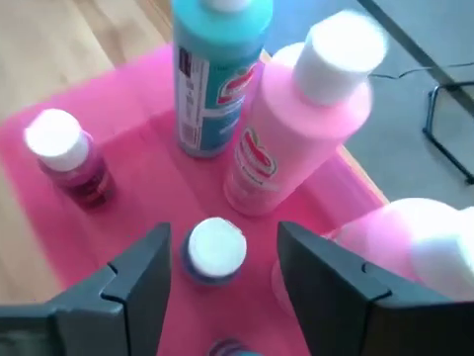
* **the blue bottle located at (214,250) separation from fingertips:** 0.040 m.
